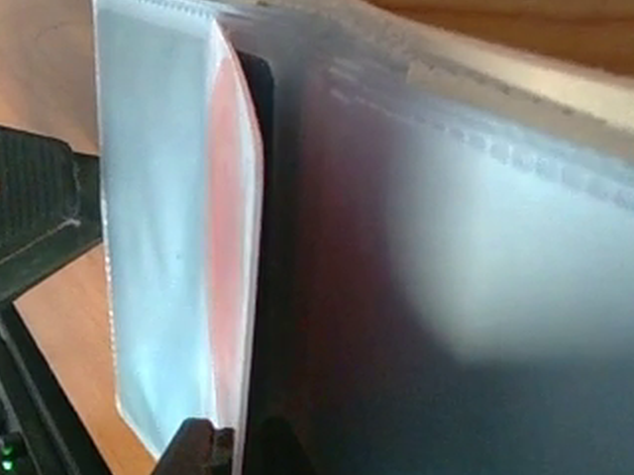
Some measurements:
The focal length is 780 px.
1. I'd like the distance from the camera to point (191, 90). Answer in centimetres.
12.2 cm
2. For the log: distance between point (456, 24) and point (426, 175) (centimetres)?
1.6 cm
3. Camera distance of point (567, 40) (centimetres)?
7.0 cm
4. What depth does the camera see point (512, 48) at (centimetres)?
7.4 cm
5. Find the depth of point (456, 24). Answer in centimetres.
8.1 cm
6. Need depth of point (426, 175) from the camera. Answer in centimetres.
7.9 cm
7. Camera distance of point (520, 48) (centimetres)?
7.4 cm
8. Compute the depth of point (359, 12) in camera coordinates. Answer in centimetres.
9.0 cm
